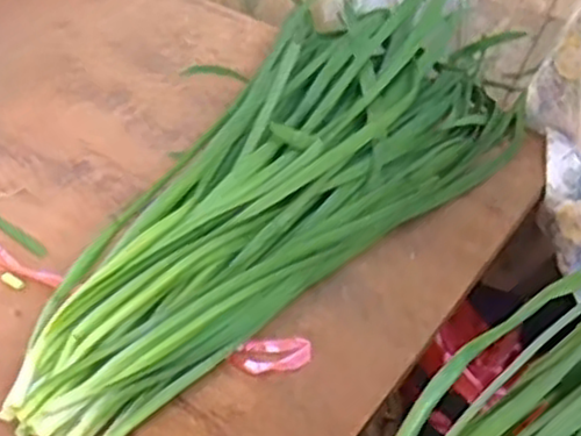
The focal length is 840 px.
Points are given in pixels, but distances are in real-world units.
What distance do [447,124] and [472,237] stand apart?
0.325 feet

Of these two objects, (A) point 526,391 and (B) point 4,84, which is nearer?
(A) point 526,391

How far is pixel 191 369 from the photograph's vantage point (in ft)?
1.46

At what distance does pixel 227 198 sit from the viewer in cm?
50.0

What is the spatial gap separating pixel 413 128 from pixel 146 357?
0.25m

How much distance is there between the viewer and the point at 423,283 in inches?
19.25

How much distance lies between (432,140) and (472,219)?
7.1 cm

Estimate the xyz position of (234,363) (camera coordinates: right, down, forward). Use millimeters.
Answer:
(-31, 79, 457)

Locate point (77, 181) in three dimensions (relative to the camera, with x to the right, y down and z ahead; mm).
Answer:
(-141, -24, 564)

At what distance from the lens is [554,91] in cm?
55.8

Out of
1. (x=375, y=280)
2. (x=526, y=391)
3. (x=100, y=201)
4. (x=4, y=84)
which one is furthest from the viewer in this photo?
(x=4, y=84)

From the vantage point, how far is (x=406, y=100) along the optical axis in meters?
0.56

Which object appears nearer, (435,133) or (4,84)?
(435,133)

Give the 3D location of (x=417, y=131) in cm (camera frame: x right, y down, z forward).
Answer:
(8.6, -5.8, 56.6)

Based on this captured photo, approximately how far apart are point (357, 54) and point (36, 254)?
260mm

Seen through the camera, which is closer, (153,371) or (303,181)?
(153,371)

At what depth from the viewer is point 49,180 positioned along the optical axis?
1.849 ft

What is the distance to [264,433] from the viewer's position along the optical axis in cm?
42.7

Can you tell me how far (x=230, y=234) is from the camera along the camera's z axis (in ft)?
1.56

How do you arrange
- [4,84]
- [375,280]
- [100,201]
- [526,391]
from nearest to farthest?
[526,391] → [375,280] → [100,201] → [4,84]

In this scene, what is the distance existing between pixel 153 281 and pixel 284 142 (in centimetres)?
12.9

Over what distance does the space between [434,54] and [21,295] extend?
34.2 cm

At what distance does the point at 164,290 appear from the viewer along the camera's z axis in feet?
1.49
